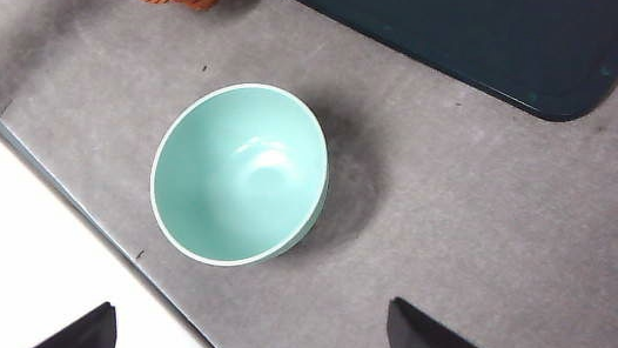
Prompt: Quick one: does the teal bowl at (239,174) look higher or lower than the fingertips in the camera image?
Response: Higher.

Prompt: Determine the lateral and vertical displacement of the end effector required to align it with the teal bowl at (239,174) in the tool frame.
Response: Left: 0.009 metres / down: 0.056 metres.

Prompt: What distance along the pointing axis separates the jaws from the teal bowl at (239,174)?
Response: 0.258 metres.

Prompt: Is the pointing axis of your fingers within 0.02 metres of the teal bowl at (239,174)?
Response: No.

